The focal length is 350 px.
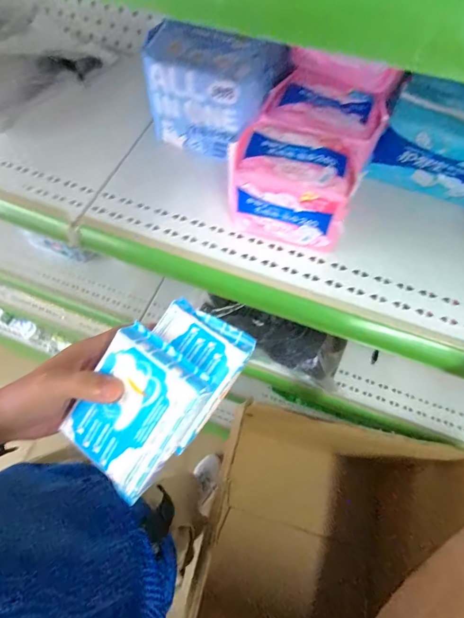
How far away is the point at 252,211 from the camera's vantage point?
38.5 centimetres

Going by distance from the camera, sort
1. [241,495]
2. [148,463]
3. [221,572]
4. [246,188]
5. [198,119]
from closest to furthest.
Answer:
[148,463]
[246,188]
[198,119]
[221,572]
[241,495]

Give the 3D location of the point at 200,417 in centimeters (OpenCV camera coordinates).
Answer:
(-2.8, 9.8, 31.8)

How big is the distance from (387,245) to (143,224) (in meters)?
0.32

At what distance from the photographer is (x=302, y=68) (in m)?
0.41

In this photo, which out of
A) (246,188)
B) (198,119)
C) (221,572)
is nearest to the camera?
(246,188)

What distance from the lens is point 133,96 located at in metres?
0.58

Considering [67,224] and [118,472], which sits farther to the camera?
[67,224]

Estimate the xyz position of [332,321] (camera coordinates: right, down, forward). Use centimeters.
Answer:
(11.3, 1.4, 39.8)

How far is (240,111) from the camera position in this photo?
0.40m

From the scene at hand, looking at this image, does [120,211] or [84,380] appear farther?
[120,211]

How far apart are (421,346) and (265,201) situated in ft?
0.74

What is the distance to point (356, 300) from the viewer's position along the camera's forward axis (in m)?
0.39

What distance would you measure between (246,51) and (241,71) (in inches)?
1.35

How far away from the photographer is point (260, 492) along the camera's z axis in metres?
0.96

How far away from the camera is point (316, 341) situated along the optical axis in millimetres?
586

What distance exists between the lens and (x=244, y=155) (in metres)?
0.36

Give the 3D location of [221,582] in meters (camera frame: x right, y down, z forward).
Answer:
(-0.026, 0.665, 0.856)

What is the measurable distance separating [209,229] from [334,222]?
0.489ft

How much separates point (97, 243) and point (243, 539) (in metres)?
0.83

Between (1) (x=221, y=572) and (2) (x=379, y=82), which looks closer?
(2) (x=379, y=82)

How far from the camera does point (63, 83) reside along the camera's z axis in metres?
0.55

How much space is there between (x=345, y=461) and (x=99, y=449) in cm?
78.8
